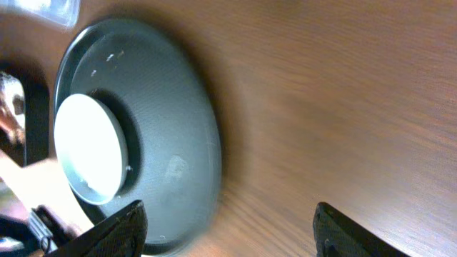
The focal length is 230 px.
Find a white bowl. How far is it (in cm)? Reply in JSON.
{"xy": [89, 138], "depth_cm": 40.9}
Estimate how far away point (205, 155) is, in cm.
29.2
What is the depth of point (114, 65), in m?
0.35
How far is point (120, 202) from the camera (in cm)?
39.6
